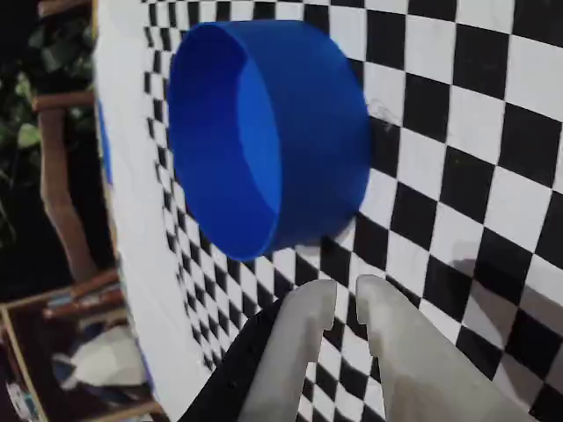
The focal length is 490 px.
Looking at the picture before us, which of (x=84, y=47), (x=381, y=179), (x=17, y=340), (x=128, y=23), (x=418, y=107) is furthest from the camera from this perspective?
(x=17, y=340)

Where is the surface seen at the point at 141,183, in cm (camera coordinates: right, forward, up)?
(-17.6, 45.7, 2.4)

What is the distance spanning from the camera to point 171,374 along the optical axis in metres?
0.585

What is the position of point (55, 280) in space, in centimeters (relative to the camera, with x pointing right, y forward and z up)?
(-72.4, 114.2, -20.2)

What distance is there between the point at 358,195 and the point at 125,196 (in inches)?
16.50

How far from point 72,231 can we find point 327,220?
0.746 m

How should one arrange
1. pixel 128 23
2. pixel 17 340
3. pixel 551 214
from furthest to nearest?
pixel 17 340
pixel 128 23
pixel 551 214

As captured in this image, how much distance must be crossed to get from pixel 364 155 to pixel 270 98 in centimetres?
4.5

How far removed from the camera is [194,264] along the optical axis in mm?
376

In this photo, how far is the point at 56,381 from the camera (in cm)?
124.0

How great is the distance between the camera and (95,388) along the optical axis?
1.312 m

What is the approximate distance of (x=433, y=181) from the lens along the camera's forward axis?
15.9cm

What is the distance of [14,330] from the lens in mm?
1179

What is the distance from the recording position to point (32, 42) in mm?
807

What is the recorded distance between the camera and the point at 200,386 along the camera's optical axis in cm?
48.3

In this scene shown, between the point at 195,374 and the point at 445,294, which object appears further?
the point at 195,374

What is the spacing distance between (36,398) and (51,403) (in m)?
0.058

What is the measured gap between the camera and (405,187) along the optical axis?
0.170m

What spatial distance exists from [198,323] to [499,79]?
358 millimetres

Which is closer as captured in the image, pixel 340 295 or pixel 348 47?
pixel 348 47

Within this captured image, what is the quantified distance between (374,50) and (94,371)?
57.07 inches

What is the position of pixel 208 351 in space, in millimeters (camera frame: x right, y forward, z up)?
(-99, 414, -131)

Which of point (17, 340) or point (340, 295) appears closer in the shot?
point (340, 295)
